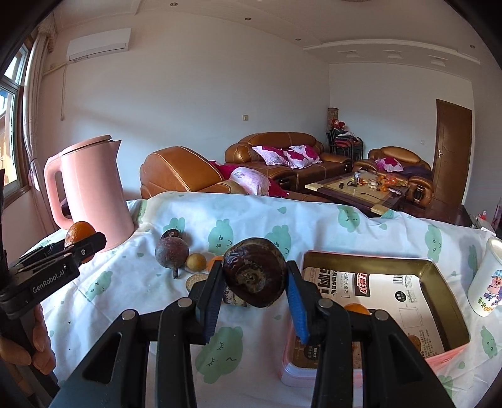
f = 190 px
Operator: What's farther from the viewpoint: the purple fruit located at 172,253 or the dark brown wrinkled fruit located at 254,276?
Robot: The purple fruit.
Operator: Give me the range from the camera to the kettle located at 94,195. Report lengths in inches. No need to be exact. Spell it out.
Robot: Ten inches.
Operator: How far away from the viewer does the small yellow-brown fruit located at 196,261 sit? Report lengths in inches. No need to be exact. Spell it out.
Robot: Ten inches.
